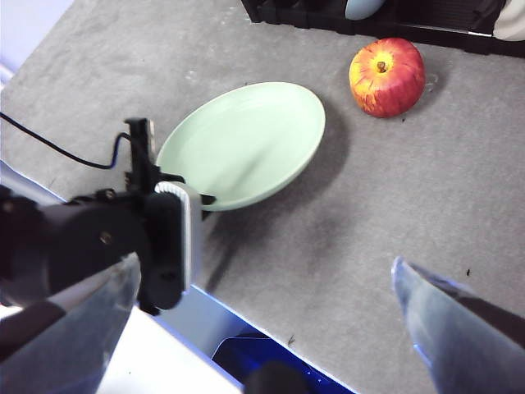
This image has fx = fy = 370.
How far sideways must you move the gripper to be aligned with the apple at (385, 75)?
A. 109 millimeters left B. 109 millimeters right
B
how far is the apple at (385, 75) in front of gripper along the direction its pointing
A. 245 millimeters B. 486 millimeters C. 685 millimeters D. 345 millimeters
A
